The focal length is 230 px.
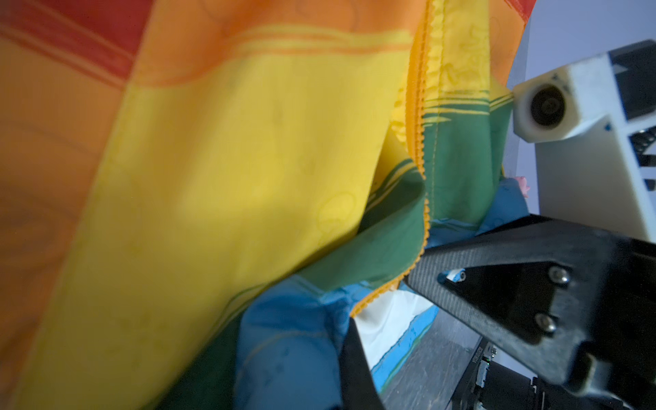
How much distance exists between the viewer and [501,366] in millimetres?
325

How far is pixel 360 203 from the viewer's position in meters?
0.077

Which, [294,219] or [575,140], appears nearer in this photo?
[294,219]

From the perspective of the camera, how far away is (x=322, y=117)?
63 millimetres

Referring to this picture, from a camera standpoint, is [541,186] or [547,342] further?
[541,186]

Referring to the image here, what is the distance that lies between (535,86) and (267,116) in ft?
0.423

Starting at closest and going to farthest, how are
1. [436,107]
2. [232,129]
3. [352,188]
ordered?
[232,129] → [352,188] → [436,107]

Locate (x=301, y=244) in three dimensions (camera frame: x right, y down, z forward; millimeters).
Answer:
(-9, 12, 71)

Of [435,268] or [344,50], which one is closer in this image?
[344,50]

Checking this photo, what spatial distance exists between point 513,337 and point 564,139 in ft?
0.282

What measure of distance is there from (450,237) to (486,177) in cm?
3.1

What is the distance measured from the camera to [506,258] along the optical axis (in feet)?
0.305

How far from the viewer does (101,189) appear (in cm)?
4.6

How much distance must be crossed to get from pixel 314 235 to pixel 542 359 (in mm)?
95

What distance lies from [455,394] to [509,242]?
11.46 inches

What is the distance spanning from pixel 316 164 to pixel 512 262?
0.088 meters

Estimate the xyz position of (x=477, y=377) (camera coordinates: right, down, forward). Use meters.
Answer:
(0.205, 0.231, 0.324)

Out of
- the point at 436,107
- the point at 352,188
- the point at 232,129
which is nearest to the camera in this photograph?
the point at 232,129

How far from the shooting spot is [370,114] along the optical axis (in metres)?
0.069

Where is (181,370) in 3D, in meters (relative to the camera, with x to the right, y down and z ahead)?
(-0.042, 0.044, 0.065)

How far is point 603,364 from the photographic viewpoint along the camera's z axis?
0.265 ft

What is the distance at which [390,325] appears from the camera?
0.139m

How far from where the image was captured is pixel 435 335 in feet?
0.707
